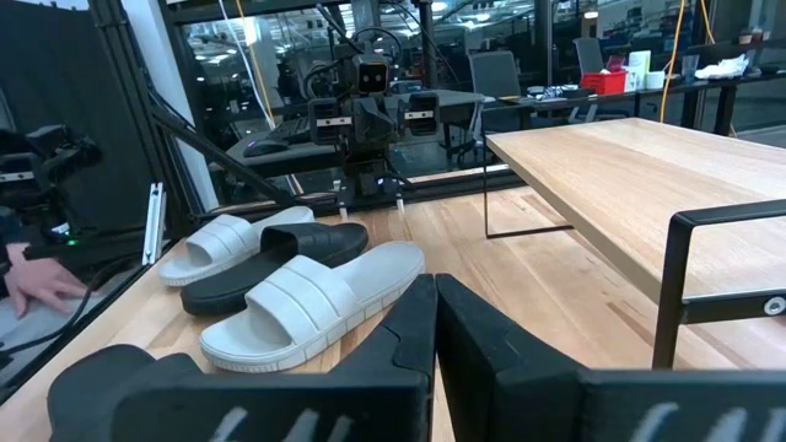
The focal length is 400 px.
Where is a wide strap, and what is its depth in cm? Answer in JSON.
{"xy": [303, 295], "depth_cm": 37.6}
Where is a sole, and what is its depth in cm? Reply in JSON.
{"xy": [307, 350], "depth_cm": 36.2}
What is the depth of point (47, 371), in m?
0.403
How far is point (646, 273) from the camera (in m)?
0.169
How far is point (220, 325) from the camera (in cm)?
39.1
